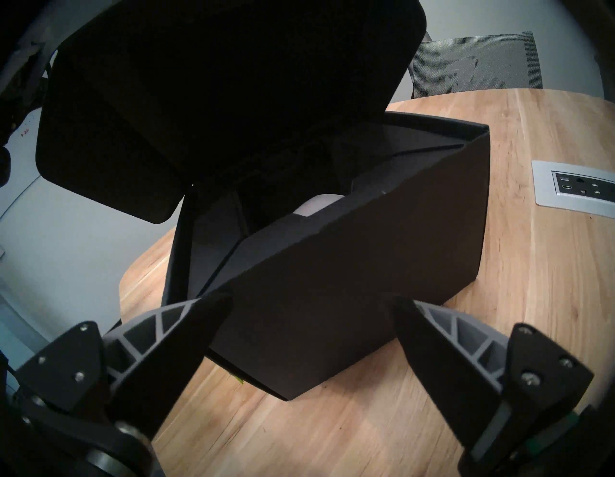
1. The point at <267, 411> is how far from the camera in millimetres?
196 millimeters.
2. How far is the point at <168, 360> from where the picture was taken in millimetres?
67 millimeters.
3. Depth reading at the point at <494, 154> in millimetres?
352 millimeters.
4. depth from camera for the point at <304, 378>
In millimetres, please.
184 millimeters.
5. Would the point at <382, 454> be more than 70 millimeters from the camera in this shot?
Yes.
